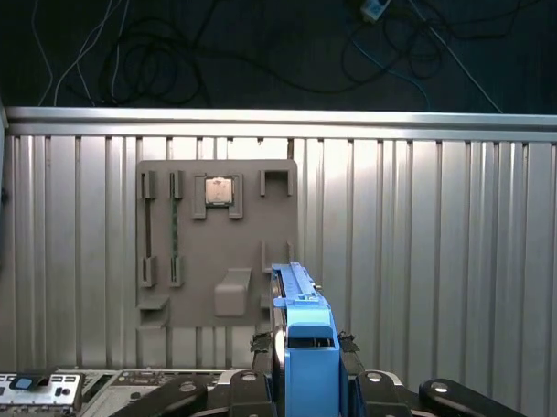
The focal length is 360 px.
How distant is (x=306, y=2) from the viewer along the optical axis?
1.262m

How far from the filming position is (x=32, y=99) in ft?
4.150

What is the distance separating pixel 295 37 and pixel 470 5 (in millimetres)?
631

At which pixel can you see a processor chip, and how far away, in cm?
(218, 191), 45.2 cm

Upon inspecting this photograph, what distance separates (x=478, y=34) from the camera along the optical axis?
50.30 inches

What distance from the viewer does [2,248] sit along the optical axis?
467 millimetres

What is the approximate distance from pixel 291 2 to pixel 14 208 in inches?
44.81

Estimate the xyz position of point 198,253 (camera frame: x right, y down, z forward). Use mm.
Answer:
(-102, 58, 465)

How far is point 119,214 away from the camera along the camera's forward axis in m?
0.470

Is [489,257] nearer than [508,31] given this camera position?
Yes

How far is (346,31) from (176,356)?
1.200 m

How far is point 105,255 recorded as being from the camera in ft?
1.546

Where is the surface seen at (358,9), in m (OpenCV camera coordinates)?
(0.280, -0.698, 1.269)

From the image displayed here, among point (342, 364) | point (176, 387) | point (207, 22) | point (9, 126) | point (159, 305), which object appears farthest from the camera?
point (207, 22)

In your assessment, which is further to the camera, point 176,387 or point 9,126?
point 9,126

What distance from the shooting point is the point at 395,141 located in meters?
0.478

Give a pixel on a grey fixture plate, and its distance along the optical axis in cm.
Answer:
(220, 264), 46.7 cm

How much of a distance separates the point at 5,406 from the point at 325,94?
118.4 centimetres

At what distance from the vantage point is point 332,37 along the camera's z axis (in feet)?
4.167
